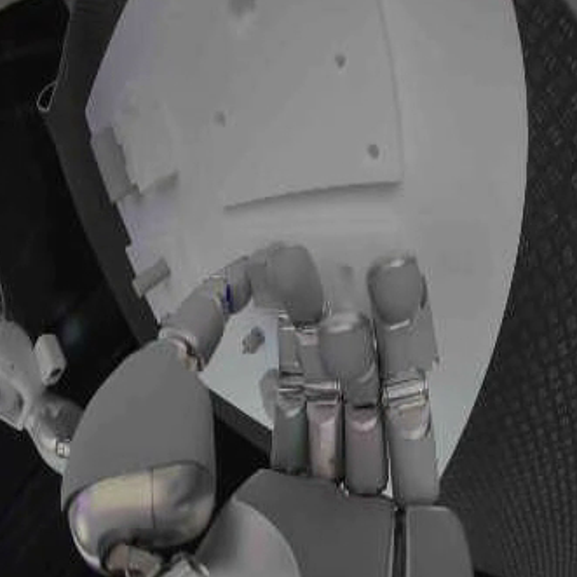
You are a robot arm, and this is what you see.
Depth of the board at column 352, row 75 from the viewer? 8.1cm
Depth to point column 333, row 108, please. 9.1cm
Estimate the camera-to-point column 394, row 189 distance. 9.8cm
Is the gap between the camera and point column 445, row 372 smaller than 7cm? no
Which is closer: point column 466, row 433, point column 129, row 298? point column 466, row 433
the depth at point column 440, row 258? 9.7cm
